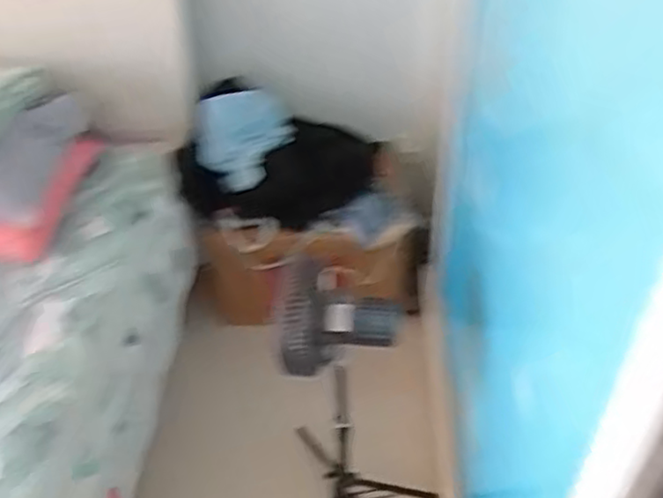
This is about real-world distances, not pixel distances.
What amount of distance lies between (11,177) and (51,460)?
593mm

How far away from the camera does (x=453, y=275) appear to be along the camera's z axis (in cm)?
163.6

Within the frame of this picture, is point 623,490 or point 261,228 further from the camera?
point 261,228

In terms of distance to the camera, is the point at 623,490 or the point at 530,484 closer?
the point at 623,490

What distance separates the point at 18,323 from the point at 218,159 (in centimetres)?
57.7

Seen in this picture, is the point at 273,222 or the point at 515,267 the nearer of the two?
the point at 515,267

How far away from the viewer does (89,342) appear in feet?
4.281

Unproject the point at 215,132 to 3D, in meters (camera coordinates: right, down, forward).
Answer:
(-0.277, -0.277, 1.621)

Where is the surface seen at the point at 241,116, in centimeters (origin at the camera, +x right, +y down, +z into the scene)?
(-21.8, -32.0, 165.2)

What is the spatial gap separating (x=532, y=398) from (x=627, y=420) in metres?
1.042

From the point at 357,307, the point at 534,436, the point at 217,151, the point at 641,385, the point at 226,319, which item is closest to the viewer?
the point at 641,385

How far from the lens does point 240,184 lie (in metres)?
1.671

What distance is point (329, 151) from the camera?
1664 millimetres

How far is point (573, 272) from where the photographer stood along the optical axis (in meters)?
1.383

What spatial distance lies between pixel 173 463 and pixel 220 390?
0.177 metres

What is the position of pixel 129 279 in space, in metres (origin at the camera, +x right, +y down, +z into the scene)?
(-0.432, 0.066, 1.456)

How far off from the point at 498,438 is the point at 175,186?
931mm

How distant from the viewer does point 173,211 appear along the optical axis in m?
1.605

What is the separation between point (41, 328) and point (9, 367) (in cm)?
10.5

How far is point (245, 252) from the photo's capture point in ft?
5.587

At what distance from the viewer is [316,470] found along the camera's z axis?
149.6cm

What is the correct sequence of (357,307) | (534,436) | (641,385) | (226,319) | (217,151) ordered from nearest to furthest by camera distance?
(641,385) → (357,307) → (534,436) → (217,151) → (226,319)

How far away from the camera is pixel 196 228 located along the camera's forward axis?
1.698m
